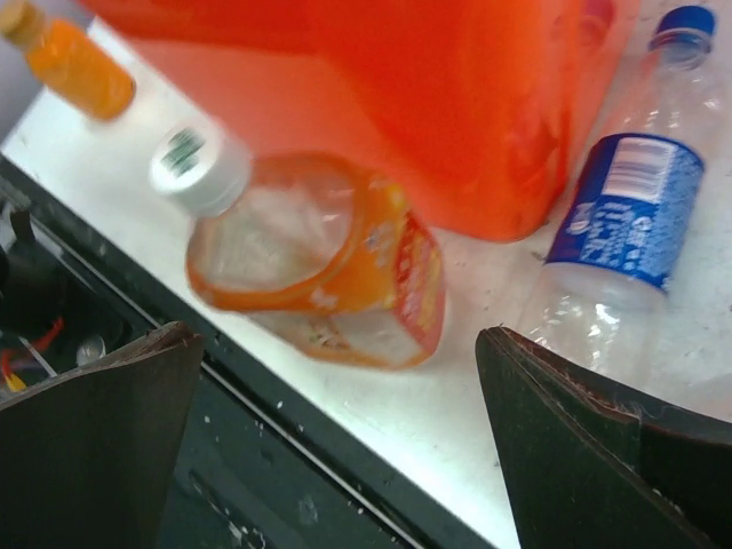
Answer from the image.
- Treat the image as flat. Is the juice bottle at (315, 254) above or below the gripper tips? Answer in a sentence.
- In the image, the juice bottle at (315, 254) is above the gripper tips.
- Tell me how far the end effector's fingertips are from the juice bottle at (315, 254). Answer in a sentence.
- I estimate 41 mm.
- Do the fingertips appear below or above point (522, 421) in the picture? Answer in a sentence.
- The fingertips appear above point (522, 421) in the picture.
